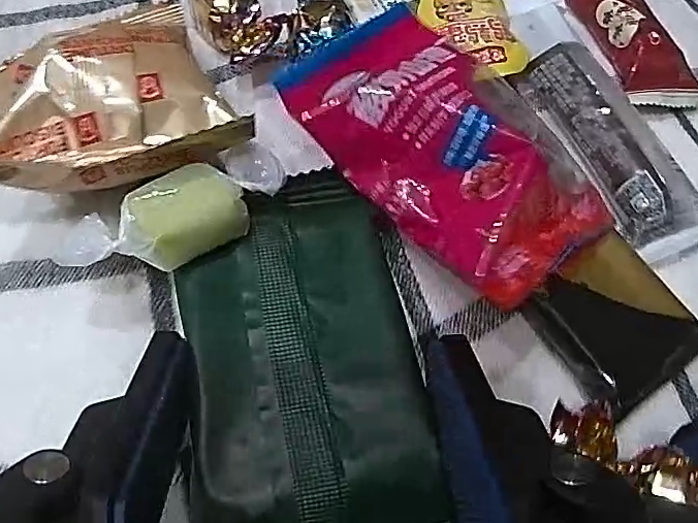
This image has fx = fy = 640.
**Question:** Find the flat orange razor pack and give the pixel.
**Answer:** no flat orange razor pack in this image

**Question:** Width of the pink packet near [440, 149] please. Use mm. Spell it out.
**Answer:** thirty-two millimetres

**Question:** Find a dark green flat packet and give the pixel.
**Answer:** [294, 314]

